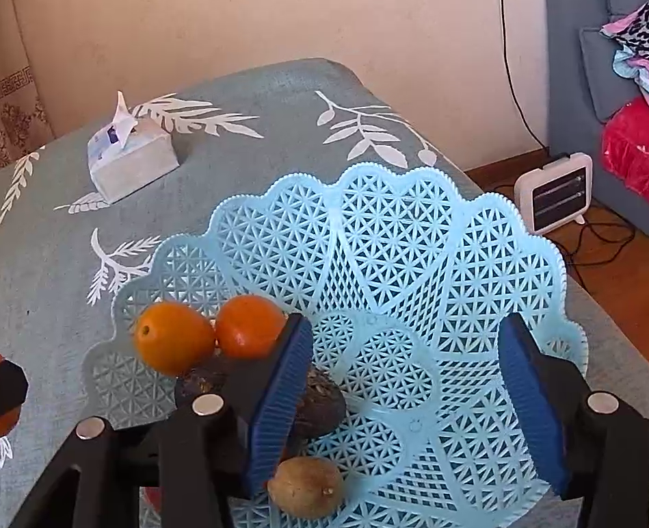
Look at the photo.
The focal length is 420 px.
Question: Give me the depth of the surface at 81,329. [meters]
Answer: Close to 0.275 m.

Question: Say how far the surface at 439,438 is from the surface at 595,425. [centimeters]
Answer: Approximately 10.5 cm.

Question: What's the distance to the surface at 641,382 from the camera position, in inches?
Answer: Roughly 6.0 in from the viewpoint.

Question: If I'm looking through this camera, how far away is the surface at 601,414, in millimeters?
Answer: Estimated at 65 mm.

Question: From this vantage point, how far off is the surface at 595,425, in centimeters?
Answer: I'd say 6.4 cm.

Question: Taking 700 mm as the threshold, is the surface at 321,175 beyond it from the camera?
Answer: No

